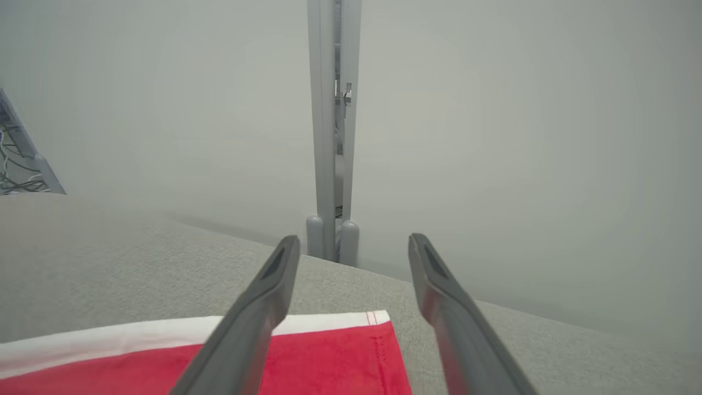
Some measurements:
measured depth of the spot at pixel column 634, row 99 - 30.3 cm
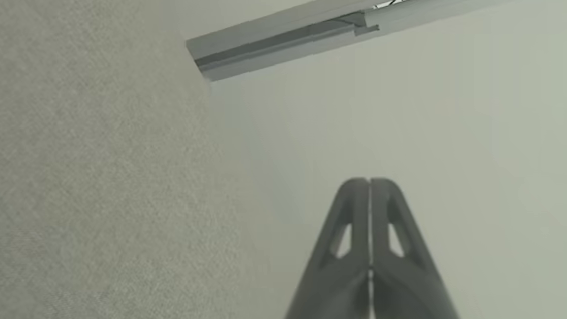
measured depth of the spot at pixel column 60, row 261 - 22.5 cm
